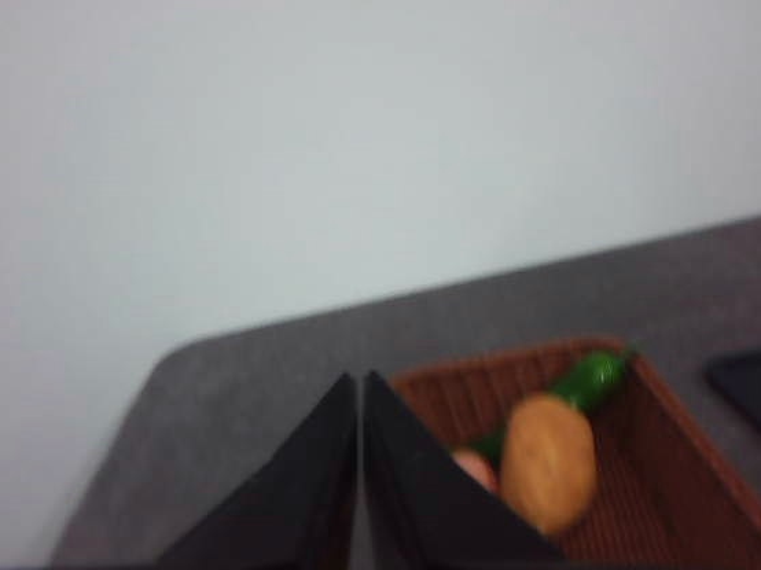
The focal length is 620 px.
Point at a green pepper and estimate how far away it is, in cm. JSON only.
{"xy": [592, 378], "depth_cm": 44.7}
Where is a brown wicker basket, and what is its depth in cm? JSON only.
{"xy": [672, 504], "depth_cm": 37.8}
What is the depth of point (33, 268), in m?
0.74
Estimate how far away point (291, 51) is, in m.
0.68
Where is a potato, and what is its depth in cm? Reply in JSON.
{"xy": [547, 470], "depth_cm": 36.7}
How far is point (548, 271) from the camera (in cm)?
77.5
